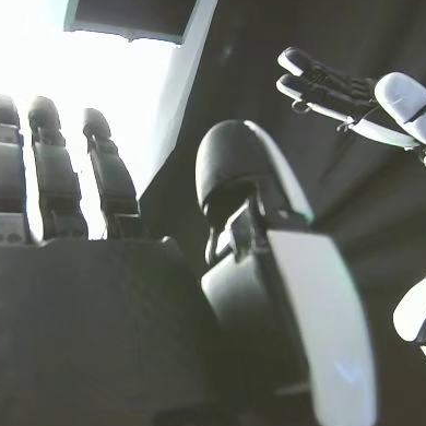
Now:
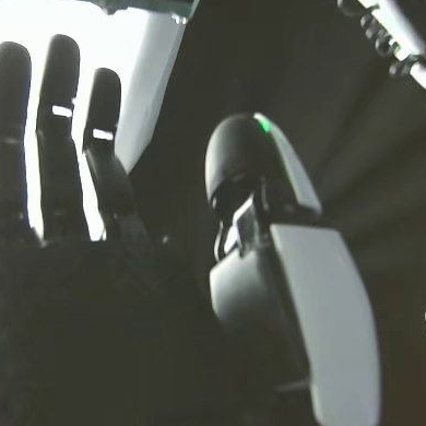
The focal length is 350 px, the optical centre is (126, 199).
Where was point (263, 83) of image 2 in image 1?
[274, 102]
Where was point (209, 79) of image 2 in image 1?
[227, 100]
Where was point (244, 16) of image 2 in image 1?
[256, 48]
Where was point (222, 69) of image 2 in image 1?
[238, 91]
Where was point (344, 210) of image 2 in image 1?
[350, 214]
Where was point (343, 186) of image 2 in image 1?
[347, 191]
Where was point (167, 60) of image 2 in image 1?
[187, 81]
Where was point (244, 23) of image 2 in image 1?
[256, 53]
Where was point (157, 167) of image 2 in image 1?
[182, 175]
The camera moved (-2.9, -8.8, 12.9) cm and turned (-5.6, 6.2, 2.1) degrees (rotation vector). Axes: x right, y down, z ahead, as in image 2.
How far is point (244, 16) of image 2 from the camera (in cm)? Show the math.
In image 1: (256, 48)
Lens distortion: small
With the camera's turn undone = (256, 48) rotated by (5.6, -6.2, -2.1) degrees = (213, 7)
Parallax in x = 213 - 244 = -31 px
Pixels from centre = 213 - 126 = 87 px
Depth = (focal length · move right - pixels from centre · move ahead) / parallax = (350 · (-2.9) - 87 · 12.9) / (-31) = (-1015 - 1122.3) / (-31) = -2137.3 / (-31) = 68.9 cm
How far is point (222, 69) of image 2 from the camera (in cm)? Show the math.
In image 1: (238, 91)
Lens distortion: small
With the camera's turn undone = (238, 91) rotated by (5.6, -6.2, -2.1) degrees = (196, 52)
Parallax in x = 196 - 222 = -26 px
Pixels from centre = 196 - 126 = 70 px
Depth = (focal length · move right - pixels from centre · move ahead) / parallax = (350 · (-2.9) - 70 · 12.9) / (-26) = (-1015 - 903) / (-26) = -1918 / (-26) = 73.8 cm
